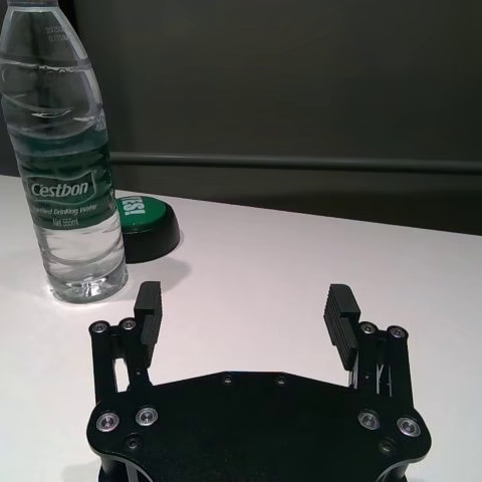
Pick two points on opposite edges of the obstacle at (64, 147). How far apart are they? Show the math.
Real span ≈ 5.9 cm
Edge pixels: (16, 158), (107, 139)
Span in the image = sqrt((107 - 16)^2 + (158 - 139)^2) = 93 px
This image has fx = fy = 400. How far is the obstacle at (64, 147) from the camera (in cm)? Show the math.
Distance = focal length * real span / span in the image = 400 * 5.9 / 93 = 25.4 cm
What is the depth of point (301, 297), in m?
0.319
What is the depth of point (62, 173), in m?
0.253
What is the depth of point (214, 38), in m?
0.789
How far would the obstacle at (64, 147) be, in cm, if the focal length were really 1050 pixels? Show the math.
Distance = focal length * real span / span in the image = 1050 * 5.9 / 93 = 66.6 cm
